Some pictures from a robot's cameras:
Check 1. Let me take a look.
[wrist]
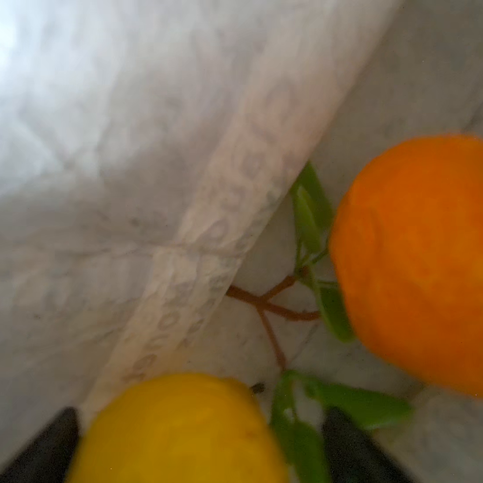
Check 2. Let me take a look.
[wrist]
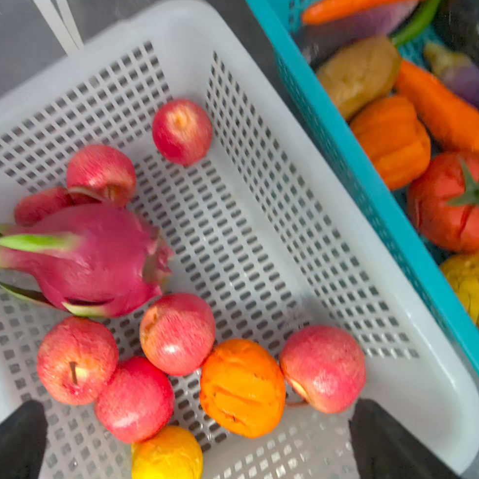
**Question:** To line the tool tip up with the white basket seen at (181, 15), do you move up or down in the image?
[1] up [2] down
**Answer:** 1

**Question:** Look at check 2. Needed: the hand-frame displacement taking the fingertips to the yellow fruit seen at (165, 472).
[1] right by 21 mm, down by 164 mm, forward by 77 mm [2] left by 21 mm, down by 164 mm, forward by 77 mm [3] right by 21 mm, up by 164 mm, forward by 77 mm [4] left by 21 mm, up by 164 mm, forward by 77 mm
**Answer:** 2

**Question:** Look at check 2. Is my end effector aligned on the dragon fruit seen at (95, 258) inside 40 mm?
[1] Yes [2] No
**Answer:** 2

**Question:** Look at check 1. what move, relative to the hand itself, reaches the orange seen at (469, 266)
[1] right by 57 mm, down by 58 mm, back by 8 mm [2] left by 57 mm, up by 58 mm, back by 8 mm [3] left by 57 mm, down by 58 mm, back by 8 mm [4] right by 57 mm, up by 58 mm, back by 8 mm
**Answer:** 4

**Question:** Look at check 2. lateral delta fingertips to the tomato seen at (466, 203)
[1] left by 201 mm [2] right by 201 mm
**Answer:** 2

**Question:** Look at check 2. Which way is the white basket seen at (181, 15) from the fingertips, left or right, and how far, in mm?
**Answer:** left by 9 mm

